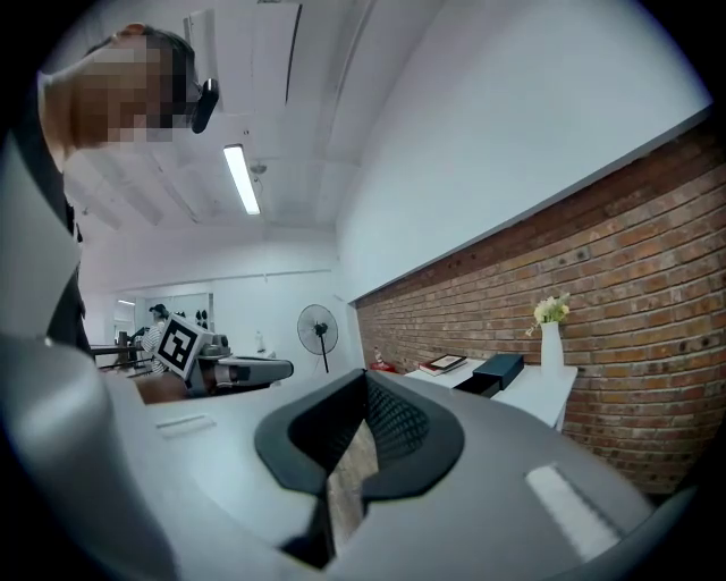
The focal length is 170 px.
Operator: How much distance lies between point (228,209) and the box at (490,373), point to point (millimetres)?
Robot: It's about 4304 mm.
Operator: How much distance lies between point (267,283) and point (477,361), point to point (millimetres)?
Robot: It's about 3309 mm.
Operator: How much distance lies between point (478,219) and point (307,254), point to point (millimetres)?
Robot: It's about 3143 mm.
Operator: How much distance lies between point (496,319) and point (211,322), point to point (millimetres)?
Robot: It's about 3928 mm.
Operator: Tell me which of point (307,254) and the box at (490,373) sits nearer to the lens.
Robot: The box at (490,373) is closest.
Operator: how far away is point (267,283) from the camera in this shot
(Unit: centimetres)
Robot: Around 293.7 cm.
